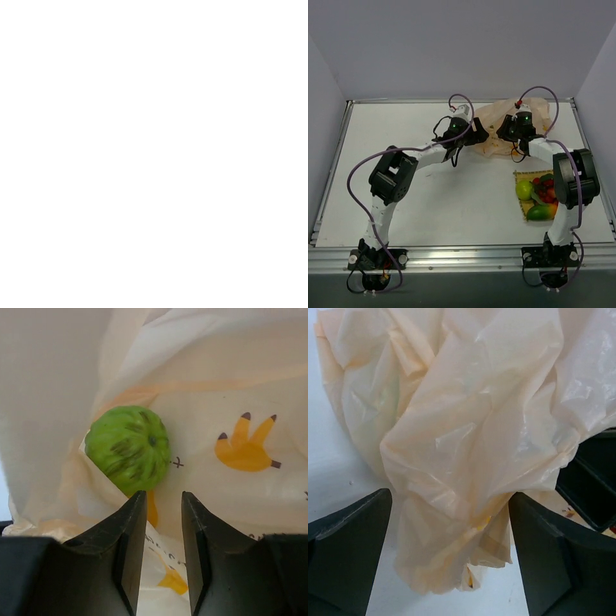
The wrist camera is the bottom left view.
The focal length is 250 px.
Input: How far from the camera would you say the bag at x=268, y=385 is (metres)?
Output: 0.21 m, roughly.
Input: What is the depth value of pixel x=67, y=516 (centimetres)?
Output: I'd estimate 19 cm.
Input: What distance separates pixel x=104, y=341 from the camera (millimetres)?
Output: Close to 294 mm.
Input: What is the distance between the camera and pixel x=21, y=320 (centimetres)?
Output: Close to 36 cm.
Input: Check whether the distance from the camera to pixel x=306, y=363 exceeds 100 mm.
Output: Yep
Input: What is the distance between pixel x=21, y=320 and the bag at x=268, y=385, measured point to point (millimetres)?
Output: Best guess: 348 mm.
